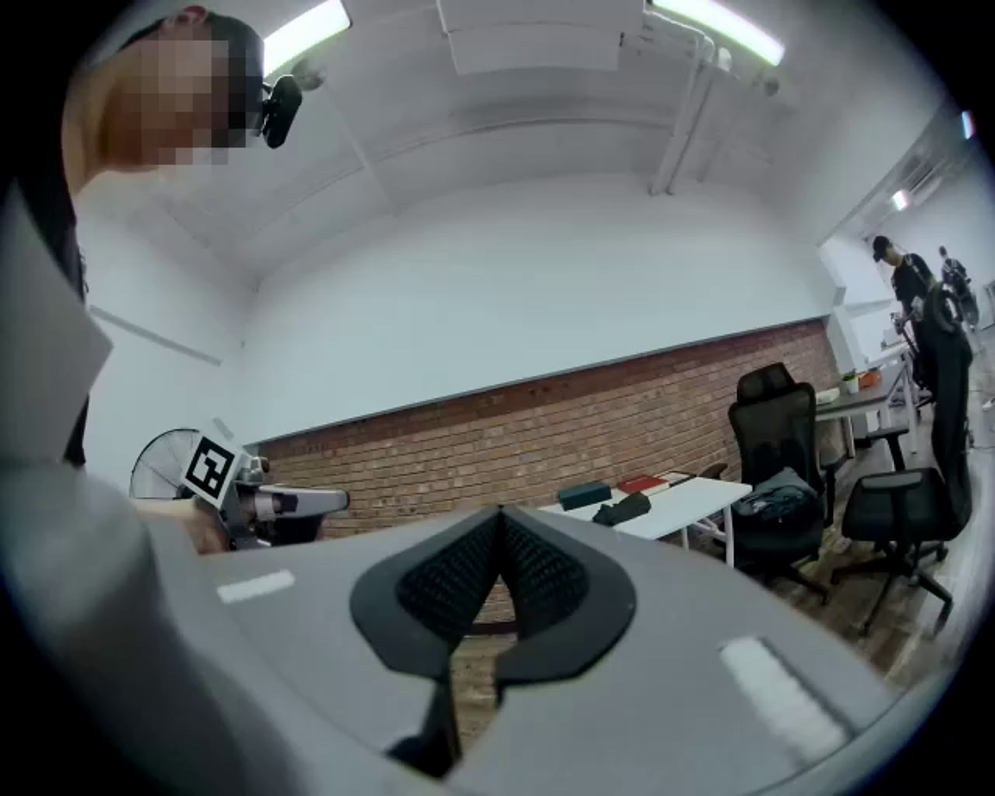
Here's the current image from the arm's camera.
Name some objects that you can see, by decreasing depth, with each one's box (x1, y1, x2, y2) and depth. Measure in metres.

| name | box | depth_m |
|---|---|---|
| dark green box | [557, 482, 611, 510] | 1.035 |
| red book | [617, 476, 667, 494] | 1.009 |
| black cloth | [592, 493, 651, 527] | 0.748 |

